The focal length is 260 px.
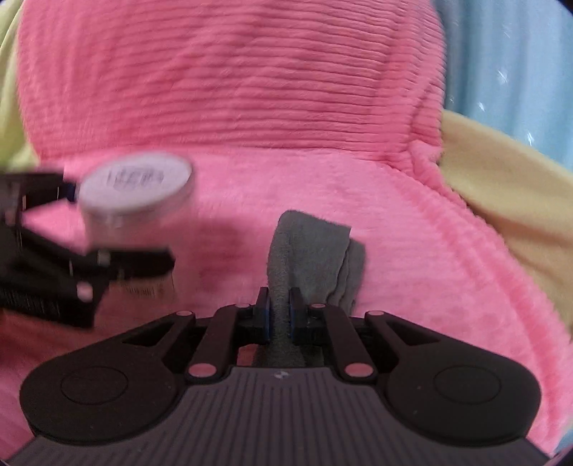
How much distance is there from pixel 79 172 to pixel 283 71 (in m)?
0.348

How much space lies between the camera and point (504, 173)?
0.257m

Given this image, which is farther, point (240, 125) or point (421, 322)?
point (240, 125)

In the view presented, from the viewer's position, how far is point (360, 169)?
0.431m

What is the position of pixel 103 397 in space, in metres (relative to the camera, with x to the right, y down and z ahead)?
(-0.037, 0.035, 0.039)

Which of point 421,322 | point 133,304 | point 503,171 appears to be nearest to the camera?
point 133,304

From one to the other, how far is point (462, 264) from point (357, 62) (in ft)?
1.097

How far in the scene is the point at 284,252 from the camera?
0.507 feet

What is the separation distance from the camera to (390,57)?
1.173 ft

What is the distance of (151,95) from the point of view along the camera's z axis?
1.044ft

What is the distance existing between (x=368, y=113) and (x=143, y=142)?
1.196 ft

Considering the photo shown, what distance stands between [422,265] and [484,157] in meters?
0.207

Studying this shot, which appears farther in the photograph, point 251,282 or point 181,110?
point 181,110

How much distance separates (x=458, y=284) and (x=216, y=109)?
37.4 cm

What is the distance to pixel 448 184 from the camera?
36.0 cm

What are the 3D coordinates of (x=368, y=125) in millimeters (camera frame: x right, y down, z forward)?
(150, -174, 417)

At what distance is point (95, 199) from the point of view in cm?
12.7

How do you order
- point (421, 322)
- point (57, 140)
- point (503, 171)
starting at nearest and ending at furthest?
point (421, 322) → point (503, 171) → point (57, 140)

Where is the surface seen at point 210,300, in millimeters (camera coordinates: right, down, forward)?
(-49, 51, 183)

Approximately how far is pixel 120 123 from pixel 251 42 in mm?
224

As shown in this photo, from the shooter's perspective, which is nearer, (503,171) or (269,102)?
(503,171)

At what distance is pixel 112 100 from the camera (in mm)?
305

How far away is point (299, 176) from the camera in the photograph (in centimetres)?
38.3
